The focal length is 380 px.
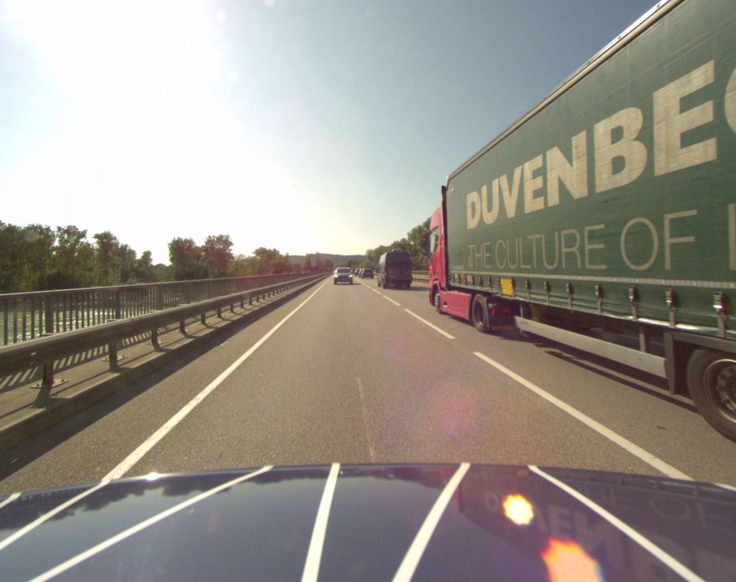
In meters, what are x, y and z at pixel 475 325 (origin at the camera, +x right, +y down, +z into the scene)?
(2.50, 0.80, 9.29)

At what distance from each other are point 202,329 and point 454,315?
266 inches

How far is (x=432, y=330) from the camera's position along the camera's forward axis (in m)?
9.99

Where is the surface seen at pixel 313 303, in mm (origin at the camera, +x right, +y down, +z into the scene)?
(-2689, 603, 18316)

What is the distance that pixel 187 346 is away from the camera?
7.59 metres

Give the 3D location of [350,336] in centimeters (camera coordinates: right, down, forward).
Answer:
(-46, 111, 944)

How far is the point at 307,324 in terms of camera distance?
11541 mm

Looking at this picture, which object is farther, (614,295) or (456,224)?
(456,224)

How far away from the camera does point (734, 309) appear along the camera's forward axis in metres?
3.32

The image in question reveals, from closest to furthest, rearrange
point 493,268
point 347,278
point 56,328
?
point 56,328
point 493,268
point 347,278

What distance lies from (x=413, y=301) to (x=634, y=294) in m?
14.2

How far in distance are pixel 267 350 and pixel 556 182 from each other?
603 cm

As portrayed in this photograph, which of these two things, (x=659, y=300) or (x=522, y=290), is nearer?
(x=659, y=300)

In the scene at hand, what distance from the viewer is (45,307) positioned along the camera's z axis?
18.5 ft

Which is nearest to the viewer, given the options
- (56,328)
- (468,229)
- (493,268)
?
(56,328)

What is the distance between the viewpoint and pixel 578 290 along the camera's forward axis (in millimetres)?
5307

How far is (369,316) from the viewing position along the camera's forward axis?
13.2 m

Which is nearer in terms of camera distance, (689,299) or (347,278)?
(689,299)

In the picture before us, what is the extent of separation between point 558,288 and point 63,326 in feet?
25.8

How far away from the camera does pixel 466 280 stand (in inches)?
380

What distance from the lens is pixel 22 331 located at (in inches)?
204

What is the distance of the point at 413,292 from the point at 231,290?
1273 cm

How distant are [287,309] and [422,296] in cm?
838
